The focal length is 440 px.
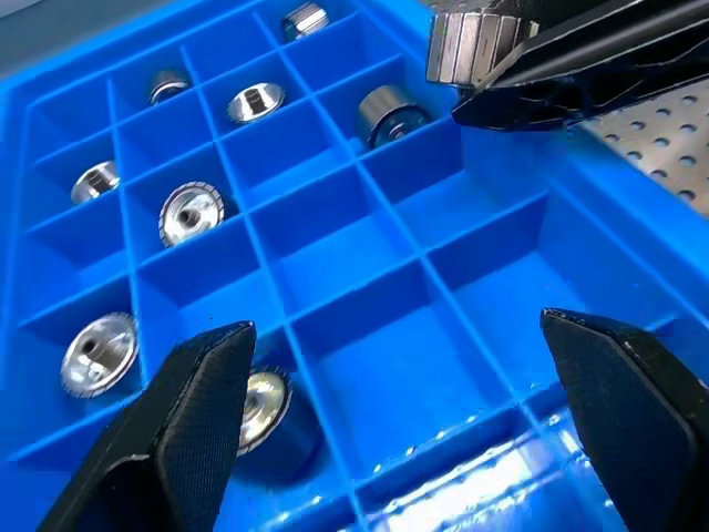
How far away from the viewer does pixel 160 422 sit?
0.06 m

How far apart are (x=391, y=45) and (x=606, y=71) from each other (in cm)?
14.2

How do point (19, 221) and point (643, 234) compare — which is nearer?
point (643, 234)

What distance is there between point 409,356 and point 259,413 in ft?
0.20

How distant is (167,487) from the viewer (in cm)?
6.1

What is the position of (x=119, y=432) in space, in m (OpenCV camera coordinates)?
(-0.034, 0.024, 0.062)

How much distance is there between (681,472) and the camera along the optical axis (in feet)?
0.20

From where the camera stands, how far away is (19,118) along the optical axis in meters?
0.24

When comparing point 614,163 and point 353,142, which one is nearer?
point 614,163

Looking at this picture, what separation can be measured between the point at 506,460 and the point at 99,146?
24.5 cm

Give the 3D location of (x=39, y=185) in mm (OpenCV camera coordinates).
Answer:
(-161, -43, 221)

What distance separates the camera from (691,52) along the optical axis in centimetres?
9.6

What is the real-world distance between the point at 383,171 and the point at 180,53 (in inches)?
6.36

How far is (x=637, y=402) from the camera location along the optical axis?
0.07 m

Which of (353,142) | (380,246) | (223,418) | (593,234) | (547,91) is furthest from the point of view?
(353,142)

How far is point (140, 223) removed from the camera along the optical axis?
0.659 ft

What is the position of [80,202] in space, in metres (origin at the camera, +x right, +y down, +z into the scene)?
(-0.142, -0.035, 0.224)

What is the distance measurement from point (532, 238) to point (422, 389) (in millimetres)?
71

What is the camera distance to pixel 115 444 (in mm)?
60

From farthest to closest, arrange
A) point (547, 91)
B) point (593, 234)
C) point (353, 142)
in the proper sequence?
point (353, 142) > point (593, 234) > point (547, 91)

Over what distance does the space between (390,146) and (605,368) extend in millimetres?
131

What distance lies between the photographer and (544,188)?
0.15m

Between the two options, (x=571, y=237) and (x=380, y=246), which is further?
(x=380, y=246)
